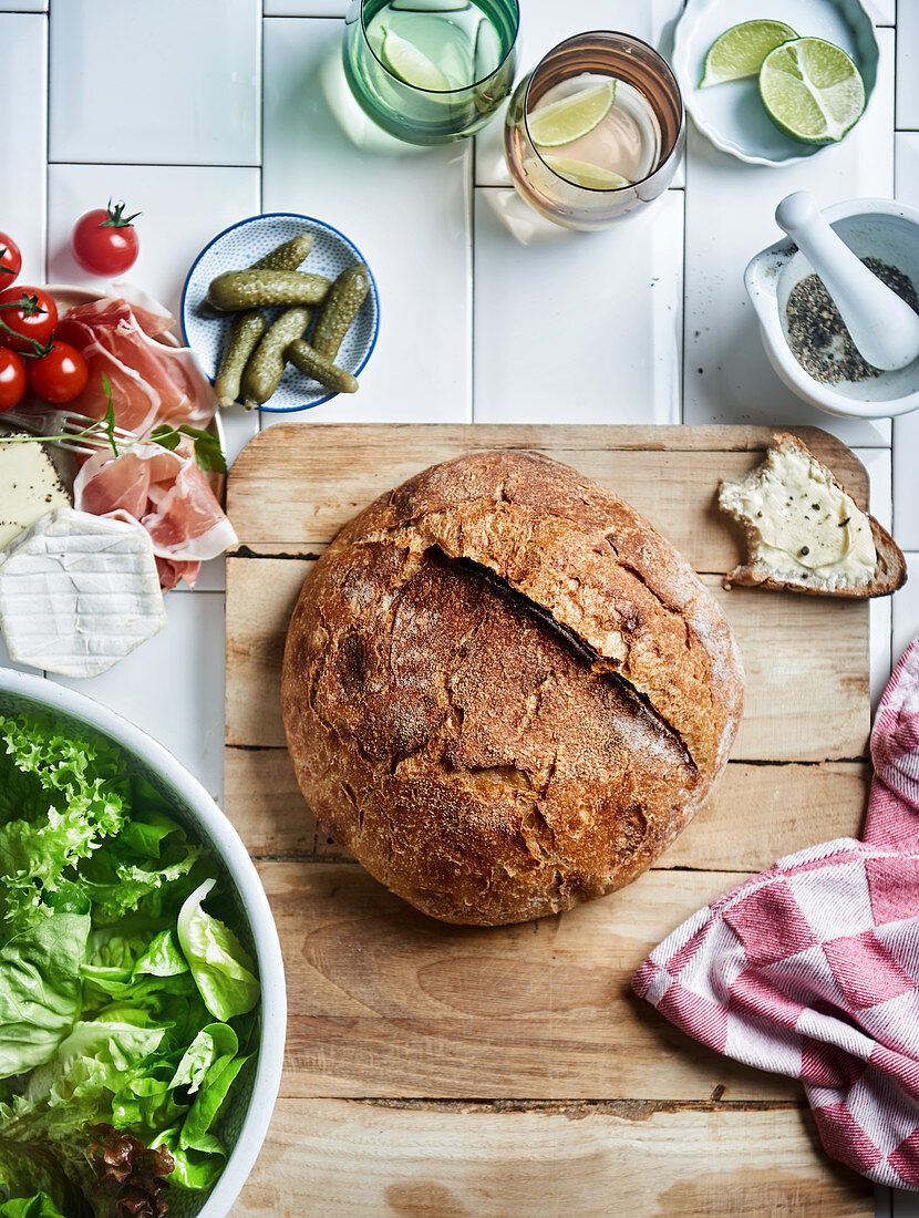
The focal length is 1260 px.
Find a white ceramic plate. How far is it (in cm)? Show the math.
Position in the image: (247, 254)
Edges: (204, 248), (367, 361)
Size in pixels = √((367 - 204)² + (361 - 248)²) = 198 px
Physical size ≈ 9.4 cm
Depth = focal length · physical size / size in pixels = 1260 · 9.4 / 198 = 59.8 cm
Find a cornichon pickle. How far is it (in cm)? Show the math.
Position in the image: (267, 289)
Edges: (208, 291), (330, 285)
Size in pixels = √((330 - 208)² + (291 - 285)²) = 122 px
Physical size ≈ 5.7 cm
Depth = focal length · physical size / size in pixels = 1260 · 5.7 / 122 = 58.9 cm
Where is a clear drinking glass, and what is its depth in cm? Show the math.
Position in the image: (611, 143)
Edges: (558, 223), (638, 38)
Size in pixels = √((638 - 558)² + (223 - 38)²) = 202 px
Physical size ≈ 9.4 cm
Depth = focal length · physical size / size in pixels = 1260 · 9.4 / 202 = 58.6 cm
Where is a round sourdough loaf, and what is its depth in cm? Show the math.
Position in the image: (507, 690)
Edges: (467, 455), (540, 916)
Size in pixels = √((540 - 467)² + (916 - 455)²) = 467 px
Physical size ≈ 19.9 cm
Depth = focal length · physical size / size in pixels = 1260 · 19.9 / 467 = 53.7 cm
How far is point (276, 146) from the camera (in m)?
0.622
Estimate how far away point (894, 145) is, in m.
0.629
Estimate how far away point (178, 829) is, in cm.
54.4
